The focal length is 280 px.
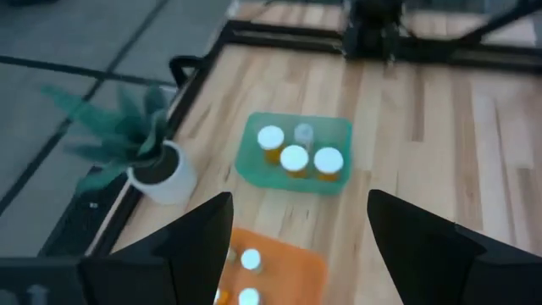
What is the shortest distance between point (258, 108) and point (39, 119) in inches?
78.27

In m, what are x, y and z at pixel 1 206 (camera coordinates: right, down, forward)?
(-1.527, 0.285, 1.525)

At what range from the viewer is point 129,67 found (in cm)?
200.4

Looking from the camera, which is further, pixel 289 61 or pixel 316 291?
pixel 289 61

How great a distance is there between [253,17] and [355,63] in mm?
314

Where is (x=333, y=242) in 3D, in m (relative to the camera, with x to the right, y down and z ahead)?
(0.096, 0.140, 0.439)

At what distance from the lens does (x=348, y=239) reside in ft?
1.440

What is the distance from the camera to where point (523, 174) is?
1.509 feet

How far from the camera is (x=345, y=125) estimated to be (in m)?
0.476

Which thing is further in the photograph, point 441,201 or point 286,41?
point 286,41

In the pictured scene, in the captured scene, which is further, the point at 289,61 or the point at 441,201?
the point at 289,61

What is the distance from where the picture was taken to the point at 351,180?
0.489m

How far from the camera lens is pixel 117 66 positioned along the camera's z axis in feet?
6.650

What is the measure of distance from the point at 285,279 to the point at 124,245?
0.285 meters

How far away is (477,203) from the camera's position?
1.458ft

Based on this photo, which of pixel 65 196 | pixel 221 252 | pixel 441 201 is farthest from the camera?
pixel 65 196

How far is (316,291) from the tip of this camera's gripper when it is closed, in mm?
353

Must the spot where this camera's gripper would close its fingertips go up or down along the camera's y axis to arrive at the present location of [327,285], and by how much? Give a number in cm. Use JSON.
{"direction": "down", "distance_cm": 17.6}

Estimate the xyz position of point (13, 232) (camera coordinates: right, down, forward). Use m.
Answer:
(-1.375, 0.408, 1.439)

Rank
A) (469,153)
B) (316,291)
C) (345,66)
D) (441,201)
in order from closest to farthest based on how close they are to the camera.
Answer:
1. (316,291)
2. (441,201)
3. (469,153)
4. (345,66)

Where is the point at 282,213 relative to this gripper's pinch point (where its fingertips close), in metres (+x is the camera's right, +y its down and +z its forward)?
(0.005, 0.080, 0.362)

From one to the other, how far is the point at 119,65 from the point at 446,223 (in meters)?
2.385

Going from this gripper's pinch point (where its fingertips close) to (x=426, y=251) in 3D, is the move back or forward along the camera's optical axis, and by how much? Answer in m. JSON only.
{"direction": "back", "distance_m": 0.039}

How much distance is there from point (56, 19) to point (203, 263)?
3.291 metres

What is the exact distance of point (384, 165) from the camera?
19.51 inches

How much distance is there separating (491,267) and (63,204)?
1891mm

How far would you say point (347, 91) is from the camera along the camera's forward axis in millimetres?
591
